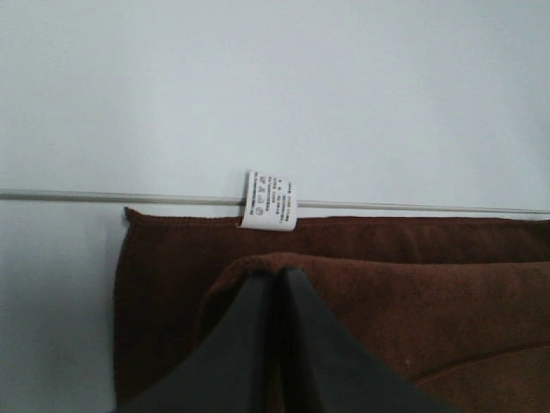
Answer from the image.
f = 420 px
Question: So how far away from us is the surface at (92, 234) in this picture? In centimetres, please. Format: JSON
Answer: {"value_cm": 17.6}

Question: Depth to the surface at (127, 39), please. In centimetres, please. Format: JSON
Answer: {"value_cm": 21.7}

Question: From the camera's point of view, how much farther is the surface at (67, 114) than the surface at (302, 355)? In centimetres, please. Format: JSON
Answer: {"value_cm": 10.9}

